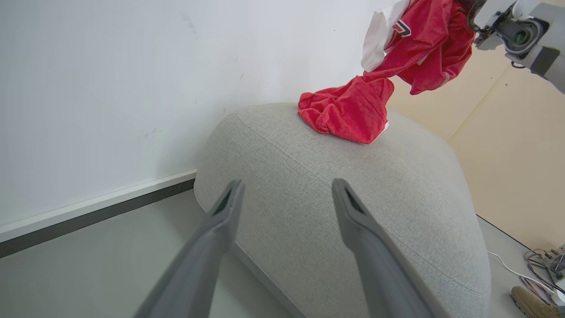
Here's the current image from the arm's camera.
Query: Given the bright red soft garment at pixel 349,112 and the large light grey upholstered sofa at pixel 300,215, return the one closer to the camera.
Result: The large light grey upholstered sofa
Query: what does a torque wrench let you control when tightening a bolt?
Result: how much torque is applied
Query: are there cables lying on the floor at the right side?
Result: Yes, there are some cables on the floor at the right.
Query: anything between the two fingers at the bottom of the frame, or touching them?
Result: nothing, they're empty
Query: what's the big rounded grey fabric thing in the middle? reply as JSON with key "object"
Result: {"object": "padded seat, like a sofa or beanbag"}
